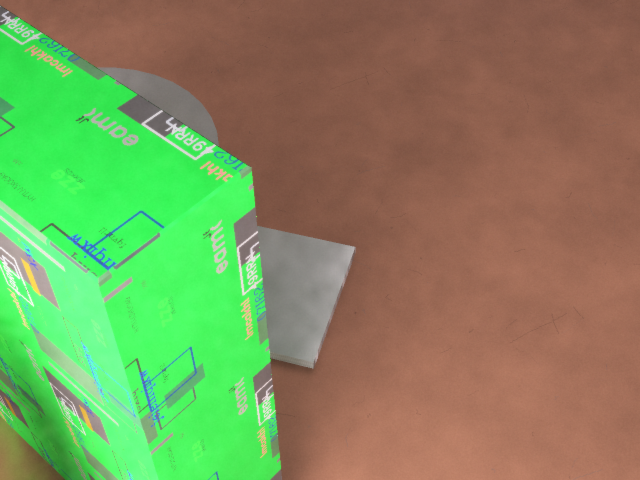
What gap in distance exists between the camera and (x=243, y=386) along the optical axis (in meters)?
0.34

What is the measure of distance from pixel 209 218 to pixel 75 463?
200mm

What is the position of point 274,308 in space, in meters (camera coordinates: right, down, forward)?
(-0.025, 0.038, 0.527)

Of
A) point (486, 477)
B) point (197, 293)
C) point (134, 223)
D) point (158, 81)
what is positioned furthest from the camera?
point (158, 81)

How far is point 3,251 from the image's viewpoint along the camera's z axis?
294 millimetres

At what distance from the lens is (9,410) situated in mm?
461

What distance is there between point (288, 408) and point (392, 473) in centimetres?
6.4

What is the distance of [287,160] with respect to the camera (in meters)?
0.61

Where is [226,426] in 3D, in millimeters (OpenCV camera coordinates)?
(-35, 69, 350)

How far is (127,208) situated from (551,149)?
0.41m

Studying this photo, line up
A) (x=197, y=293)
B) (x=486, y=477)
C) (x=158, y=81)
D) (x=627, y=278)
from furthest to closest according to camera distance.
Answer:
(x=158, y=81), (x=627, y=278), (x=486, y=477), (x=197, y=293)

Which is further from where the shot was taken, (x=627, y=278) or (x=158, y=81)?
(x=158, y=81)

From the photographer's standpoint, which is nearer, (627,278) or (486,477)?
(486,477)

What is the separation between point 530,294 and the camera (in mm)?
539

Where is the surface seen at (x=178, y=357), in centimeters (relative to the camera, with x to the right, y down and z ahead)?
(-4.5, 3.7, 29.8)

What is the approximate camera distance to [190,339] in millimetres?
298

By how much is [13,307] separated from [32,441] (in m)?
0.16

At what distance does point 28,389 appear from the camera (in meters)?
0.40

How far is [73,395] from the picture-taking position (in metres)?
0.34

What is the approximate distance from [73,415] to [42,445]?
102 millimetres

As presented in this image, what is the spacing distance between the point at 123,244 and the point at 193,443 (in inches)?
4.28

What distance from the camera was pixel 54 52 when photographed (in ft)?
1.02
